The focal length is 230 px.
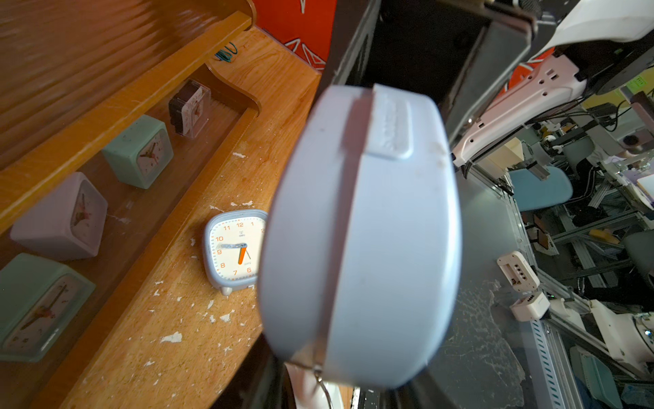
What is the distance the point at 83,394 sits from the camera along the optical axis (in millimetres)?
200

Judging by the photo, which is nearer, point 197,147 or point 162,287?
point 162,287

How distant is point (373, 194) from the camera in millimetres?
53

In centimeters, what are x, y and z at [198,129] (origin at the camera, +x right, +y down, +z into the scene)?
(-20.5, -10.0, 35.5)

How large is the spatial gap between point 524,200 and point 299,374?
1728mm

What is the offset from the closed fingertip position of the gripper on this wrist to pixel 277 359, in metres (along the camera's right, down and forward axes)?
(-0.016, -0.006, -0.028)

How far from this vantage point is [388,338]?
0.162 feet

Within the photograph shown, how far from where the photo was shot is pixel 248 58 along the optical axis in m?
0.525

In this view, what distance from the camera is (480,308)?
0.488m

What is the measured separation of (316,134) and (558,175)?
6.192 feet

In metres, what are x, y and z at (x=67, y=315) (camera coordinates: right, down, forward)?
(-0.230, 0.096, 0.200)

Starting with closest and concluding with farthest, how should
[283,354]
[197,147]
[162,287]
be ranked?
1. [283,354]
2. [162,287]
3. [197,147]

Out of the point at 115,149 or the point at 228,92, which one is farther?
the point at 228,92

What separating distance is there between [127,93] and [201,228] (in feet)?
0.564

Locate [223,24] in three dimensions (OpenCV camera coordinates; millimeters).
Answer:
(-132, -200, 281)

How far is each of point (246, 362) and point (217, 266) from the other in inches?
9.43

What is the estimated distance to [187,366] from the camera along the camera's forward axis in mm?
238

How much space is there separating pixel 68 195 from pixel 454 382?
0.544m

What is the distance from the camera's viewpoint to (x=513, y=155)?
2.631ft

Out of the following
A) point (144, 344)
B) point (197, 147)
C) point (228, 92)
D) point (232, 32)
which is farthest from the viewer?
point (228, 92)

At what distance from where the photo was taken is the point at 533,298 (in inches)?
20.54

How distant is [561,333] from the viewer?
588mm

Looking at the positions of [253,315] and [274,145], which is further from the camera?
[274,145]

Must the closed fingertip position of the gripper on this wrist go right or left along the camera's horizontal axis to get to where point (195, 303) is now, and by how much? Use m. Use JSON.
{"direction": "left", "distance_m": 0.158}

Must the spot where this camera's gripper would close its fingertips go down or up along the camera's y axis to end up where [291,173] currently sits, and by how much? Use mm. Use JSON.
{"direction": "up", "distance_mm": 56}

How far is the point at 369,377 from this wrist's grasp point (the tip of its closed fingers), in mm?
43

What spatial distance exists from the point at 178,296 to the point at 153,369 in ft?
0.210
